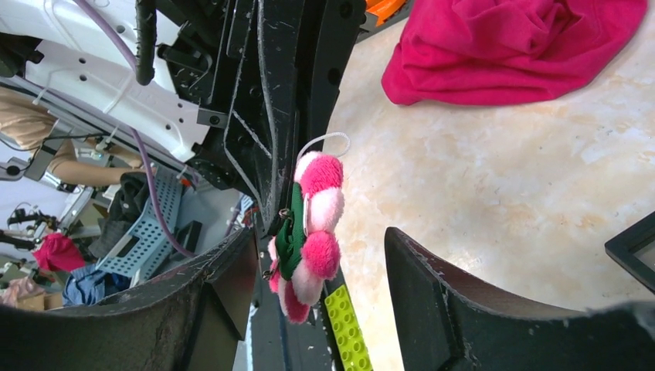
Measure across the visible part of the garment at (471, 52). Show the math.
True span ≈ 23.0 cm
Endpoints: (393, 52), (617, 52)
Apparent span = 617 − 393 = 224 px
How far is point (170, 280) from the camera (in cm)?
8.5
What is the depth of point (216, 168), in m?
0.48
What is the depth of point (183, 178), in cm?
87.8
